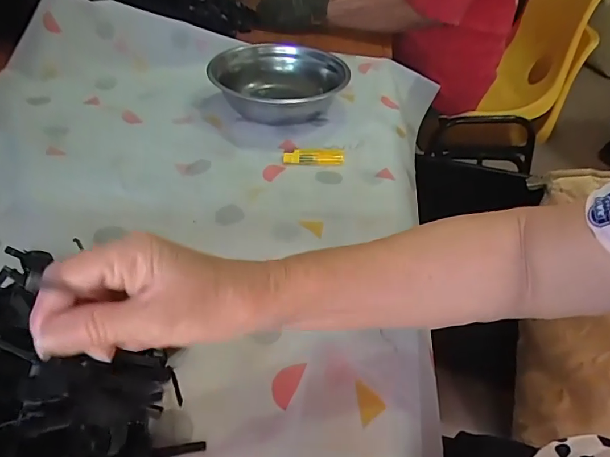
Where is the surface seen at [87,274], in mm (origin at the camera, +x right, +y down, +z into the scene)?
(-112, 24, 230)

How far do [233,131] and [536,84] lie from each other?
87.5cm

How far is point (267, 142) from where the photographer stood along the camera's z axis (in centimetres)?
64.9

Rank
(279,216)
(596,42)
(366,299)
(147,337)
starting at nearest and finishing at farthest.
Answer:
1. (147,337)
2. (366,299)
3. (279,216)
4. (596,42)

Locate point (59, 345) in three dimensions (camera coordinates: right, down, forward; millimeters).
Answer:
(-124, 59, 225)

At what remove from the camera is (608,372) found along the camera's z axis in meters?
0.622

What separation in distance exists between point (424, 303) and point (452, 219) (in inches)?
2.86

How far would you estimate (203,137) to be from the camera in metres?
0.606

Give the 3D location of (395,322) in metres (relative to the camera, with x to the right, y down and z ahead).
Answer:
(0.065, 0.067, 0.318)

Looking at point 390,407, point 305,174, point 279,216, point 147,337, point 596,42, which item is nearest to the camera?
point 147,337

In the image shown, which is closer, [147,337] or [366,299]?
[147,337]

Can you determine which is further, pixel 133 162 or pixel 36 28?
pixel 36 28

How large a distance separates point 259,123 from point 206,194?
18.8 centimetres

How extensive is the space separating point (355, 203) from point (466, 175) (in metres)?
0.706

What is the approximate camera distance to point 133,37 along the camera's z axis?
2.403ft

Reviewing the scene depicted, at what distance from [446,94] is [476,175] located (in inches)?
9.11

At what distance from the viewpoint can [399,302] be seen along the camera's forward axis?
0.306 metres

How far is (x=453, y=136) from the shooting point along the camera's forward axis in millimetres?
1114

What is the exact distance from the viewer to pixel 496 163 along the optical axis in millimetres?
1127

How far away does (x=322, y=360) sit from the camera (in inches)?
14.01

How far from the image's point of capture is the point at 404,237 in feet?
1.040

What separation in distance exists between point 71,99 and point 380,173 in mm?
482

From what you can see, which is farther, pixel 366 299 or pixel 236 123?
pixel 236 123
